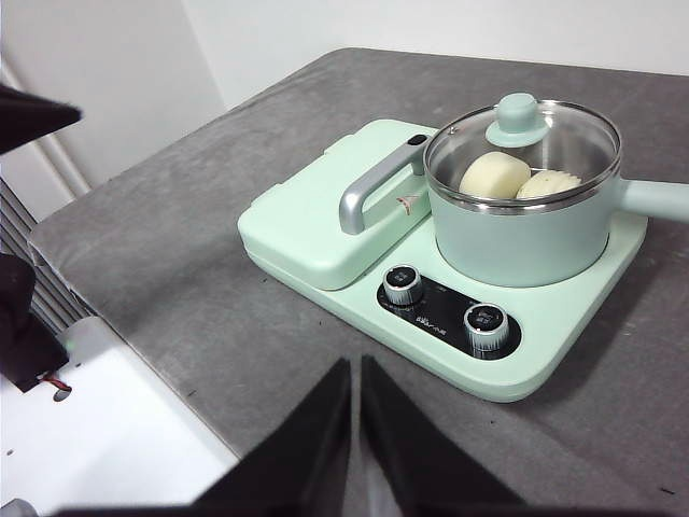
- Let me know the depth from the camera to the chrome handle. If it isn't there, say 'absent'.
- About 45.5 cm.
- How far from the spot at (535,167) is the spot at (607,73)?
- About 44.1 cm.
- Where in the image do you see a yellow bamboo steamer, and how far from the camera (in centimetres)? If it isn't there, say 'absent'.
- absent
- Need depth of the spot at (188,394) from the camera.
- About 47.7 cm.
